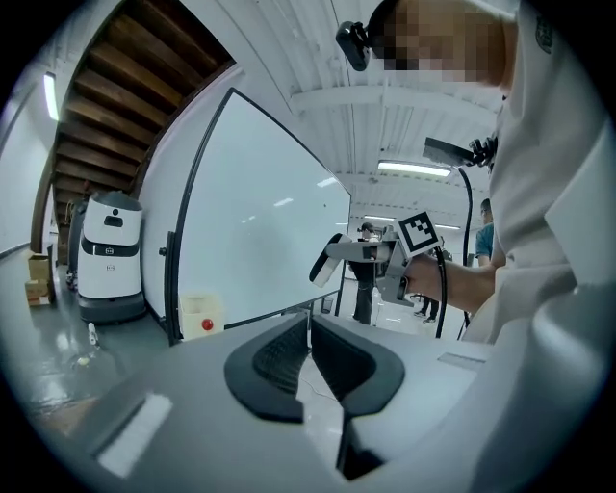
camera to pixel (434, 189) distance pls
7.9 ft

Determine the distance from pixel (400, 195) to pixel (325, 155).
7.7 ft

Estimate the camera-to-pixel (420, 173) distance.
7.7 ft

